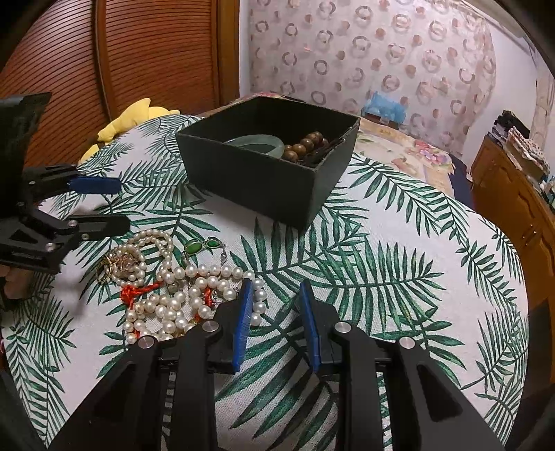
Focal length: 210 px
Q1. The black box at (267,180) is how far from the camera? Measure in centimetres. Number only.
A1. 13.9

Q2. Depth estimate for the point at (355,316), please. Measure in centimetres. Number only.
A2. 11.9

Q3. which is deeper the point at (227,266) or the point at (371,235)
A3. point at (371,235)

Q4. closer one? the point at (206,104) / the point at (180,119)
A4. point at (180,119)

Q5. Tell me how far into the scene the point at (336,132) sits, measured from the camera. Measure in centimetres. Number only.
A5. 20.2

